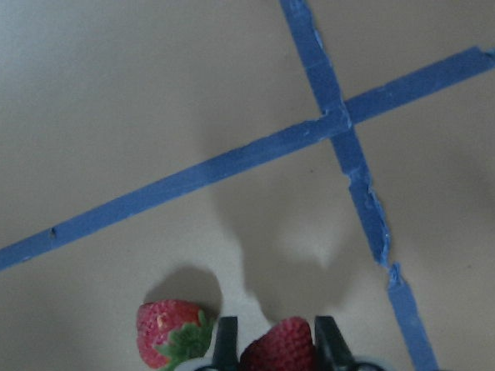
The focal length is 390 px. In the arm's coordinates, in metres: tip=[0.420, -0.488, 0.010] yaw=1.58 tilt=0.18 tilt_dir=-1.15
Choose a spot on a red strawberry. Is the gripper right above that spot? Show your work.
Red strawberry: pixel (277, 363)
Spot straight below the gripper: (276, 340)
Error right in the picture ≈ 0.003 m
Error up in the picture ≈ 0.000 m
Picture right, in the arm's axes = (cos(yaw), sin(yaw)) = (cos(1.58), sin(1.58)) = (-0.009, 1.000)
Picture up, in the arm's axes = (-sin(yaw), cos(yaw)) = (-1.000, -0.009)
Move = error right × picture right + error up × picture up = 0.003 × (-0.009, 1.000) + 0.000 × (-1.000, -0.009) = (0.000, 0.003) m
New position = tip + move = (0.420, -0.488) + (0.000, 0.003) = (0.420, -0.485) m
Length of the move = √(0.000² + 0.003²) = 0.003 m
Lined up (within 0.02 m)? 0.003 < 0.02, so yes
